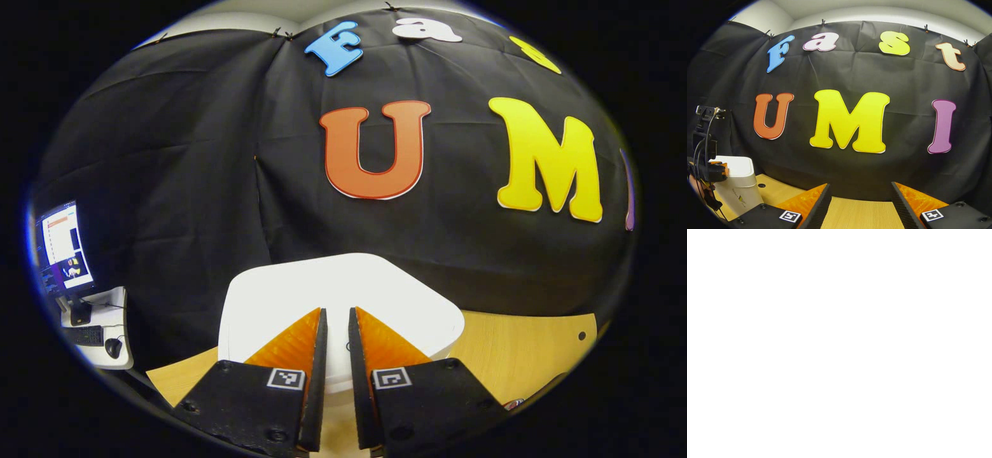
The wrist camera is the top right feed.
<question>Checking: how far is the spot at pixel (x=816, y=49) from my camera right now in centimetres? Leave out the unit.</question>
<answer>68.7</answer>
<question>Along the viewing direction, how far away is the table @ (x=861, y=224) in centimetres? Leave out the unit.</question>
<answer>34.5</answer>
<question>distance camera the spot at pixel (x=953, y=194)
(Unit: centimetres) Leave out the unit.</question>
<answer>37.6</answer>
